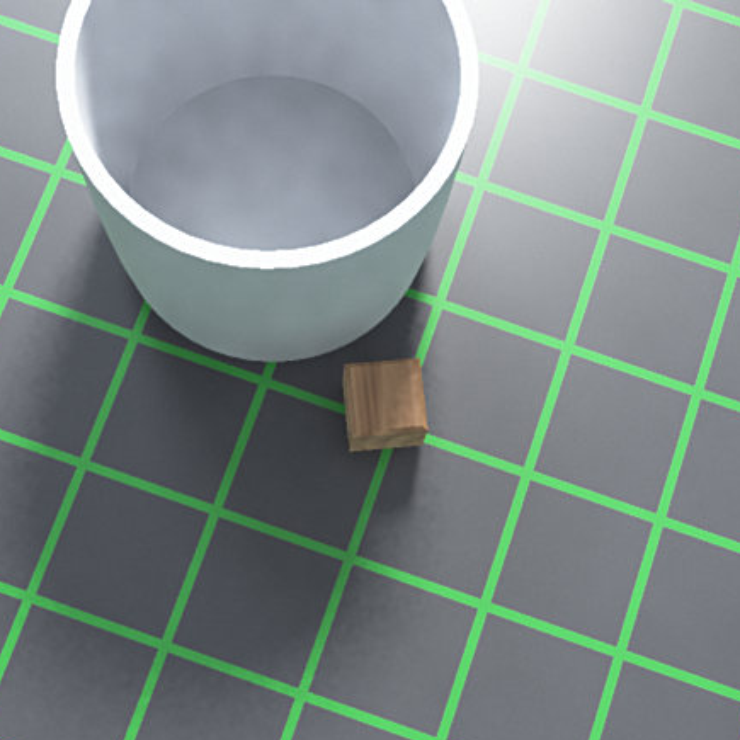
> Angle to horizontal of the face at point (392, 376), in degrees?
0
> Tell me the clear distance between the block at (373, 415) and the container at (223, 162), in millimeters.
8
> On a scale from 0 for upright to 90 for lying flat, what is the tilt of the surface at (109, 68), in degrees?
1
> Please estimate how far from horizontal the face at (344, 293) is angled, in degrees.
89
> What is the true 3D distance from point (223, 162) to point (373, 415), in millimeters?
94
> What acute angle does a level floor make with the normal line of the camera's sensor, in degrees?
74
